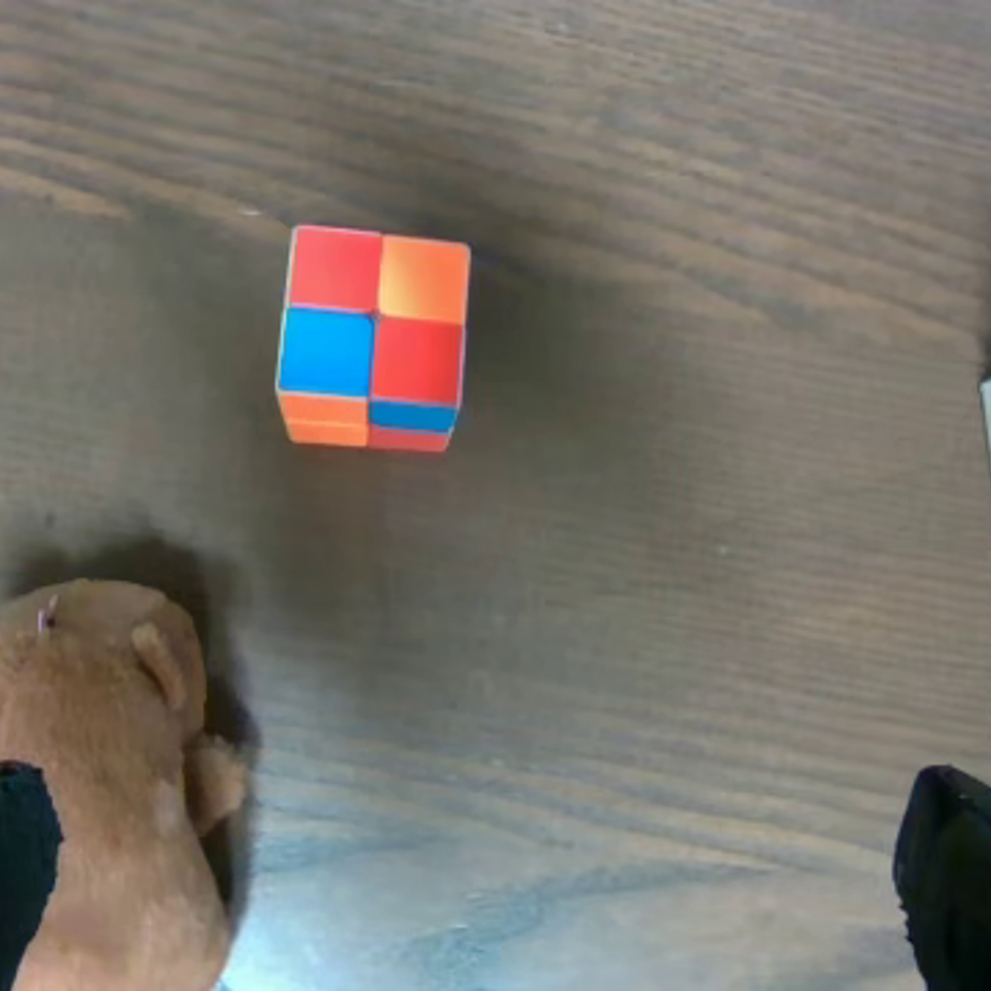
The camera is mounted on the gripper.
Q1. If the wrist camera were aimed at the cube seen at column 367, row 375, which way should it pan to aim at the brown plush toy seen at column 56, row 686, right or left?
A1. left

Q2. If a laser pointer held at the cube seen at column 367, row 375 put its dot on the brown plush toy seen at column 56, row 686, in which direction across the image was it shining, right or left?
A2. left

